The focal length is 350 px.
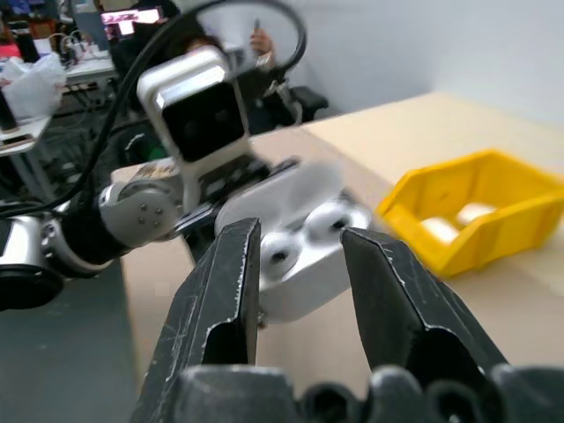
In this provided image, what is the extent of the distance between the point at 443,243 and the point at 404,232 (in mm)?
47

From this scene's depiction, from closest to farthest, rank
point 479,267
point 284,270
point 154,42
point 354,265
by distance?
point 354,265 < point 284,270 < point 154,42 < point 479,267

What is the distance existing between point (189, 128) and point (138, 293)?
278 mm

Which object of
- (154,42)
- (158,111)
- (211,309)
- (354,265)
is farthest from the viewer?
(154,42)

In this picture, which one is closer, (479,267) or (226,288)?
(226,288)

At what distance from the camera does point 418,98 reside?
0.854m

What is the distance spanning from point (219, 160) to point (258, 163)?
0.021 metres

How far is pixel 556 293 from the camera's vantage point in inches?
12.93

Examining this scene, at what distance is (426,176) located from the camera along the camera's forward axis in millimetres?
403

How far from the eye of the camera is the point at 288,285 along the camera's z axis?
0.398 ft

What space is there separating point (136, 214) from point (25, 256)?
0.311 ft

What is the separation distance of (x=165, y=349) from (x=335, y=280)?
0.084 meters

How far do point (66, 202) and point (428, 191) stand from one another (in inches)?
14.85

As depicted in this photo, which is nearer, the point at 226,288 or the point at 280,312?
the point at 226,288

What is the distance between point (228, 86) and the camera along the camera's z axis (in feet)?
0.552

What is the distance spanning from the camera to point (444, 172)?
1.342 ft

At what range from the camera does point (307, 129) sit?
2.495ft

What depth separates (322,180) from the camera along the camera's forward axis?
134 millimetres

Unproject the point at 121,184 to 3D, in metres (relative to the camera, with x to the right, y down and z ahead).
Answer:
(-0.121, -0.020, 0.266)

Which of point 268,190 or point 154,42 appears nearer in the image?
point 268,190

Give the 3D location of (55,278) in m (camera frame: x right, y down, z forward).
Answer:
(-0.180, 0.055, 0.276)

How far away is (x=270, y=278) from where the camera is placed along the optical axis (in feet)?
0.399

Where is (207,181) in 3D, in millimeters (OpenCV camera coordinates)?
(-39, -16, 195)
